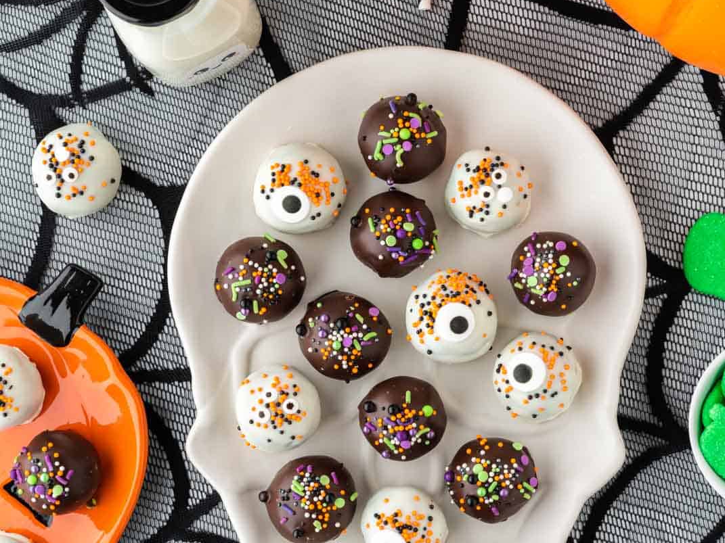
How much distance lies between the white-coated oreo ball seen at [452, 317] and the skull-shaped white platter seen at [460, 387], point to point (millimetres)?
Answer: 51 mm
How much distance separates the camera from the skull-shaped white platter (millimetres)?
Answer: 708 mm
Give the depth of the white-coated oreo ball seen at [452, 317] relative to the camera. (Unit: millimetres)
Answer: 668 mm
